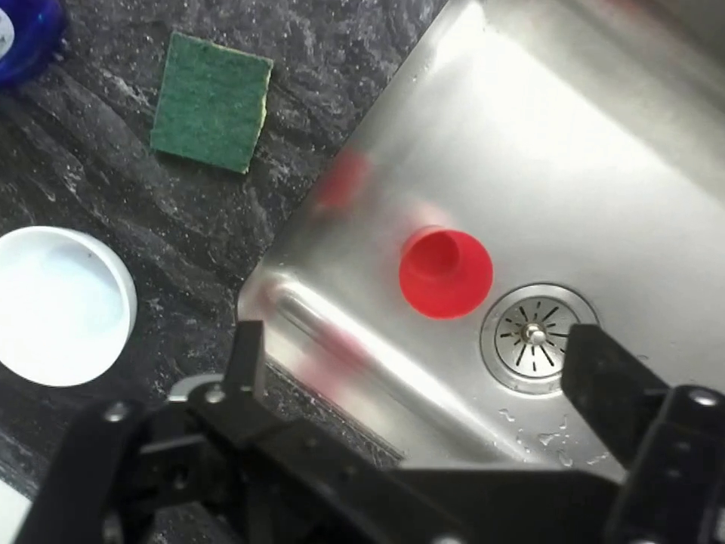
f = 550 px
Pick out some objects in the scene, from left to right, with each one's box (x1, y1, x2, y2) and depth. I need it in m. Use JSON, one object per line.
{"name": "green sponge", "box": [150, 32, 273, 173], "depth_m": 0.375}
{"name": "red plastic cup", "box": [399, 227, 493, 320], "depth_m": 0.544}

